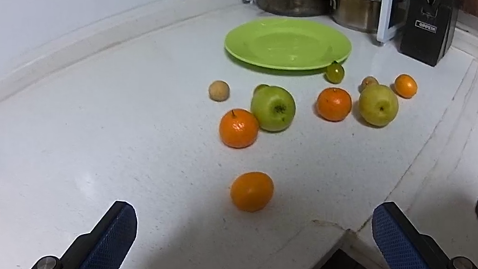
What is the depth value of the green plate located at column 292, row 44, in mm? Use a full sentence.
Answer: Along the camera's viewing axis, the green plate located at column 292, row 44 is 504 mm out.
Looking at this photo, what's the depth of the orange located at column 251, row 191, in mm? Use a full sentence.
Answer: As far as I can tell, the orange located at column 251, row 191 is 233 mm from the camera.
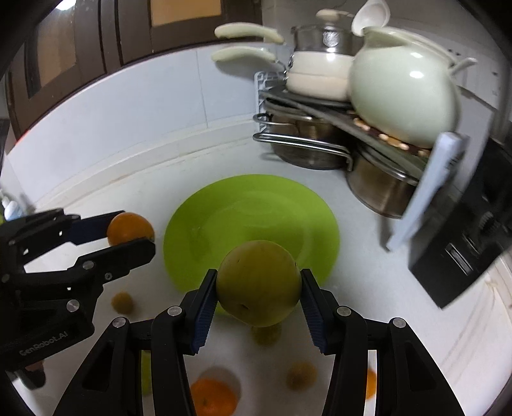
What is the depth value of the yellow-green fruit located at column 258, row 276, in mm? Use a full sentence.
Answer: Along the camera's viewing axis, the yellow-green fruit located at column 258, row 276 is 95 mm out.
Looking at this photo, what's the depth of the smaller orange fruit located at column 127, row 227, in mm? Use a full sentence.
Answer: As far as I can tell, the smaller orange fruit located at column 127, row 227 is 110 mm from the camera.
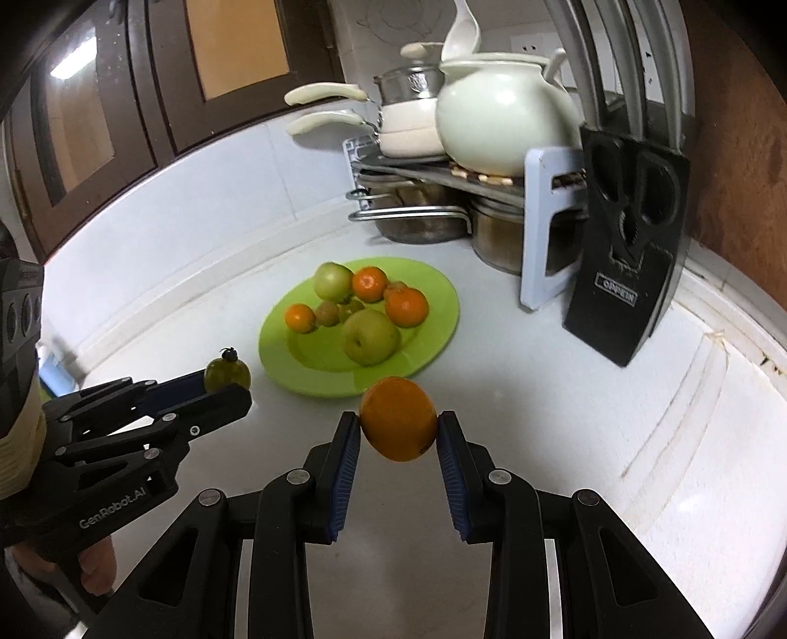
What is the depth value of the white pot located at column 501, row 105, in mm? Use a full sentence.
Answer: Along the camera's viewing axis, the white pot located at column 501, row 105 is 195 mm out.
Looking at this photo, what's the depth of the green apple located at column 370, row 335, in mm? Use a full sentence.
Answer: As far as I can tell, the green apple located at column 370, row 335 is 254 mm from the camera.
